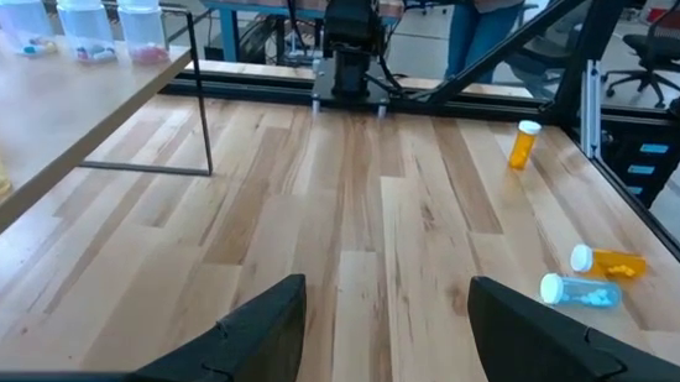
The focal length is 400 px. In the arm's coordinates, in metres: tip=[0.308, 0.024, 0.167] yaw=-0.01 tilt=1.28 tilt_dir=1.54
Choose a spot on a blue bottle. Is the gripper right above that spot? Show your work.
Blue bottle: pixel (563, 289)
Where the gripper would land: below the image
Gap right in the image: about 0.178 m
Gap up in the image: about 0.170 m
Image right, in the arm's axes = (cos(yaw), sin(yaw)) = (cos(-0.01), sin(-0.01)) = (1.000, -0.010)
Image up, in the arm's axes = (-sin(yaw), cos(yaw)) = (0.010, 1.000)
Move = gap right * image right + gap up * image up = 0.178 * (1.000, -0.010) + 0.170 * (0.010, 1.000) = (0.180, 0.168) m
Target = tip + move = (0.308, 0.024) + (0.180, 0.168) = (0.488, 0.192) m
Length of the move = sqrt(0.180^2 + 0.168^2) = 0.246 m
Lined up (within 0.02 m)? 0.246 >= 0.02, so no
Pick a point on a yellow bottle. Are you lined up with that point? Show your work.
Yellow bottle: pixel (612, 263)
Where the gripper would land: below the image
Gap right in the image: about 0.247 m
Gap up in the image: about 0.212 m
Image right, in the arm's axes = (cos(yaw), sin(yaw)) = (cos(-0.01), sin(-0.01)) = (1.000, -0.010)
Image up, in the arm's axes = (-sin(yaw), cos(yaw)) = (0.010, 1.000)
Move = gap right * image right + gap up * image up = 0.247 * (1.000, -0.010) + 0.212 * (0.010, 1.000) = (0.249, 0.210) m
Target = tip + move = (0.308, 0.024) + (0.249, 0.210) = (0.557, 0.234) m
Length of the move = sqrt(0.249^2 + 0.210^2) = 0.326 m
Lined up (within 0.02 m)? 0.326 >= 0.02, so no
